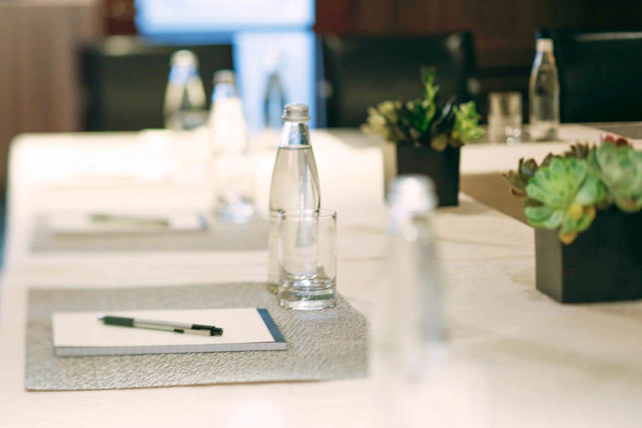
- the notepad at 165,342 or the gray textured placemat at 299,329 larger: The gray textured placemat
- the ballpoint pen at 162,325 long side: 0.14 m
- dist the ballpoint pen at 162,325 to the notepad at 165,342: 0.05 m
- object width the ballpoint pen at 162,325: 0.01 m
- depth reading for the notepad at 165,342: 1.56 m
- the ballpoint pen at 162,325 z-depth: 1.61 m
